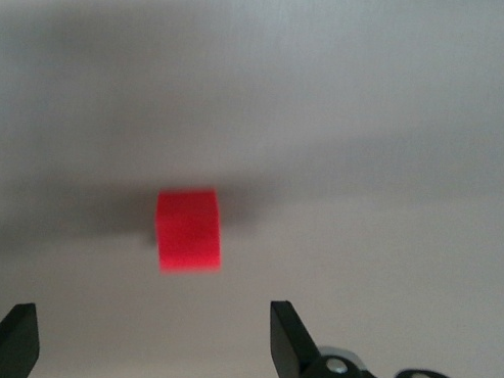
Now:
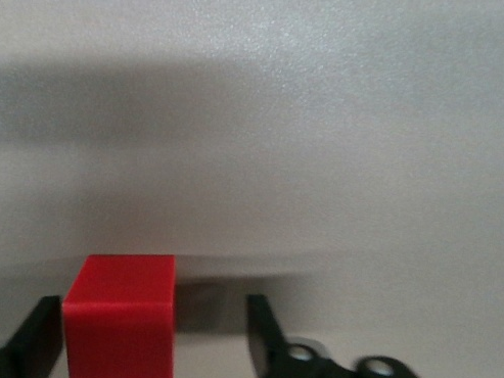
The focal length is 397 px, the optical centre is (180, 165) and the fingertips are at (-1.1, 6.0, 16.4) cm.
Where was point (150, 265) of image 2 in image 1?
[202, 203]
